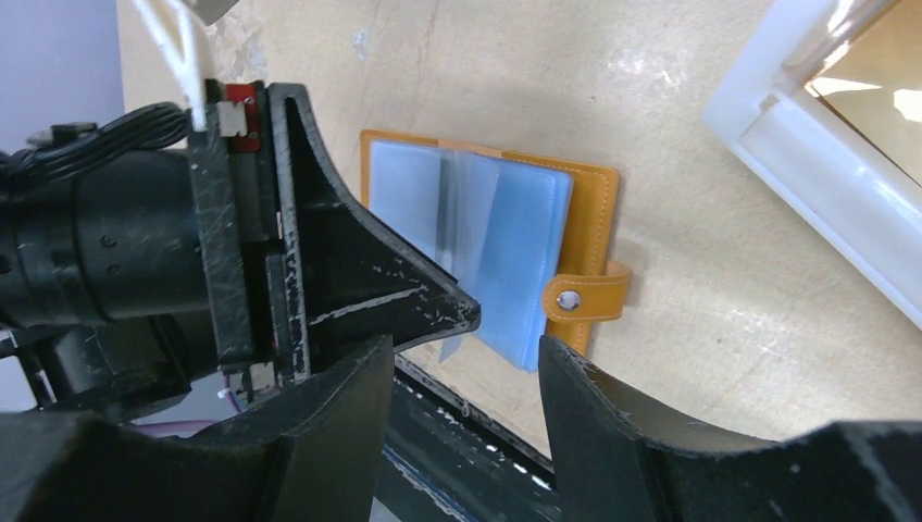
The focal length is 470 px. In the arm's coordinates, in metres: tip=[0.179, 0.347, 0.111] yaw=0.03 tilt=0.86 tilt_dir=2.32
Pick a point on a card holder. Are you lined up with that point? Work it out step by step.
Card holder: pixel (439, 173)
Spot straight below the gripper: (553, 307)
Offset right in the image: about -0.082 m
Offset up in the image: about 0.053 m
Image right, in the arm's axes = (cos(yaw), sin(yaw)) = (cos(0.03), sin(0.03)) = (1.000, 0.030)
Image up, in the arm's axes = (-sin(yaw), cos(yaw)) = (-0.030, 1.000)
Move = offset right * image right + offset up * image up = -0.082 * (1.000, 0.030) + 0.053 * (-0.030, 1.000) = (-0.084, 0.051) m
New position = tip + move = (0.179, 0.347) + (-0.084, 0.051) = (0.095, 0.398) m
Distance to move = sqrt((-0.084)^2 + 0.051^2) = 0.098 m
Lined up (within 0.02 m)? 0.098 >= 0.02, so no
